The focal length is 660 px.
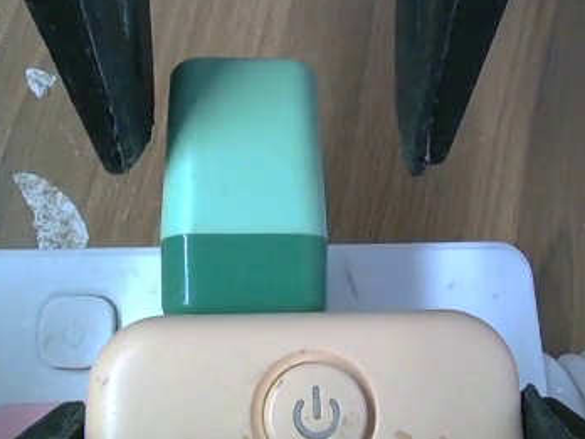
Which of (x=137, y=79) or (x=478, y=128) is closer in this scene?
(x=137, y=79)

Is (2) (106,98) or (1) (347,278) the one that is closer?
(2) (106,98)

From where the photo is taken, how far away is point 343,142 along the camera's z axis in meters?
0.189

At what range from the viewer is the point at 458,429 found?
8.2 centimetres

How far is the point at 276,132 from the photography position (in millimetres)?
108

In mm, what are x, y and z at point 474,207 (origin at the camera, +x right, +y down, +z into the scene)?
(52, -3, 188)

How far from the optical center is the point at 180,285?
0.100m

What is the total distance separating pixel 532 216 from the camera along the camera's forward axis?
0.620ft

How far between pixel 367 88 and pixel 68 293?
0.339 ft

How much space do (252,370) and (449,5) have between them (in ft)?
0.173

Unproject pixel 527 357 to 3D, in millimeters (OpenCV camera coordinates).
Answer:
(53, 31, 146)

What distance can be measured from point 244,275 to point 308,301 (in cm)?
1.1

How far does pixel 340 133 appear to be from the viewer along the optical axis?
0.189 m

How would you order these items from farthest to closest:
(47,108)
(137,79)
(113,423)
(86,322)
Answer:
1. (47,108)
2. (86,322)
3. (137,79)
4. (113,423)

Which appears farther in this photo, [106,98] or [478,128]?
[478,128]

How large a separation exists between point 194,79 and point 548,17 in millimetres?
145

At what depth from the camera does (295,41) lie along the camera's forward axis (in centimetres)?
19.6

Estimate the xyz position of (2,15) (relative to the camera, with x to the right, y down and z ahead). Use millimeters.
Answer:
(-83, -58, 188)

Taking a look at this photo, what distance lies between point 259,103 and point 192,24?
9.6 cm

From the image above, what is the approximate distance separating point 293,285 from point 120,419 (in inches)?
1.32

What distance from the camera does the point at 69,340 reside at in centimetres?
13.7

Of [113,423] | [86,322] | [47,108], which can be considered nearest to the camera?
[113,423]

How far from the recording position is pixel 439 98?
0.095 metres
